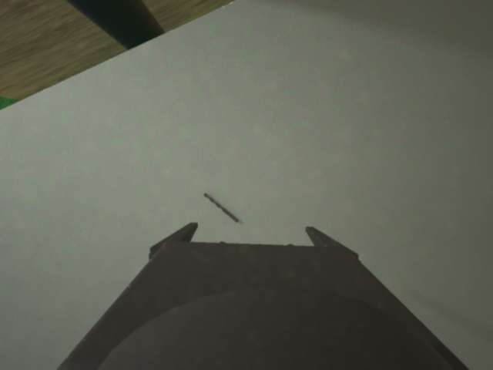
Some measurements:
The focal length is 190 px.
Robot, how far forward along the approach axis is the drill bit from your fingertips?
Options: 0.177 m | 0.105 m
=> 0.105 m
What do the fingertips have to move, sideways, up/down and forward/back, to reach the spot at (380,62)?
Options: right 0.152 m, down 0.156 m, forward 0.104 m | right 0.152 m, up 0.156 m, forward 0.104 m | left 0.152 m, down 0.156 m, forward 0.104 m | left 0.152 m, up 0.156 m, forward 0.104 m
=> right 0.152 m, up 0.156 m, forward 0.104 m
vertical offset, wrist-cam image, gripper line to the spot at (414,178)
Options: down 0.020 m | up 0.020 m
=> up 0.020 m
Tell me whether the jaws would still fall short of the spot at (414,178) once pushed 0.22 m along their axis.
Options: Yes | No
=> No
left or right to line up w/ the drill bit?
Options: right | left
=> left
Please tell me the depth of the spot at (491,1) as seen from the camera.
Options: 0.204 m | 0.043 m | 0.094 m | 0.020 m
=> 0.204 m
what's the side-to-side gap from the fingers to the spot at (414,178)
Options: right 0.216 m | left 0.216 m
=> right 0.216 m
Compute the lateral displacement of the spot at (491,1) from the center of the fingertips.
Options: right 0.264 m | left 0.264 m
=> right 0.264 m
